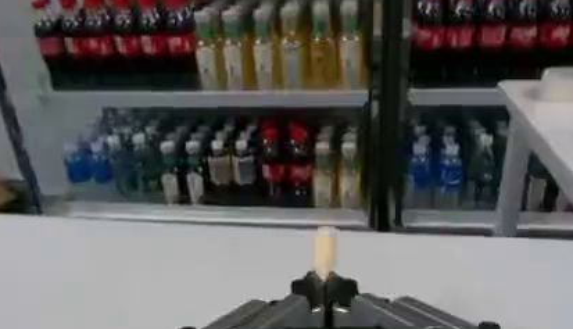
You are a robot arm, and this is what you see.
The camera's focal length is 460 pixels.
- the surface at x=464, y=85–the surface at x=422, y=238 distance: 0.759 m.
- the surface at x=67, y=265 to the surface at x=251, y=199 straight line: 0.884 m.
- the surface at x=174, y=0 depth estimate: 1.176 m.
- the surface at x=251, y=199 camera depth: 1.295 m.
- distance from the surface at x=174, y=0 to the surface at x=530, y=22: 0.849 m.
- the surface at x=67, y=265 depth (from camera): 0.418 m.
